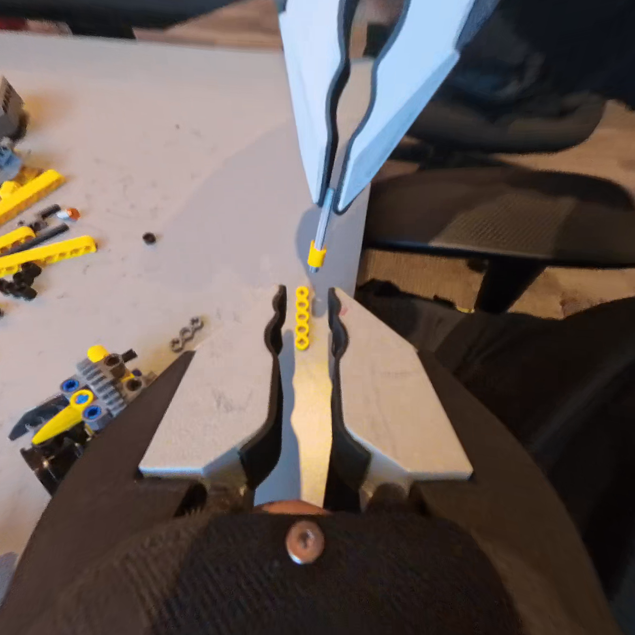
- Determine whether the yellow bush near (316, 254) is located at a distance greater than 0.3m from the camera.
- nope
- What distance separates the black office chair near (504, 223) from the camera?
- approx. 0.261m
- What is the distance between the camera and the spot at pixel (495, 44)?
- approx. 0.562m
- The grey link near (187, 333) — depth?
- approx. 0.182m
- The grey table near (175, 145): how much farther than the thin grey axle near (324, 219)?
- approx. 0.117m
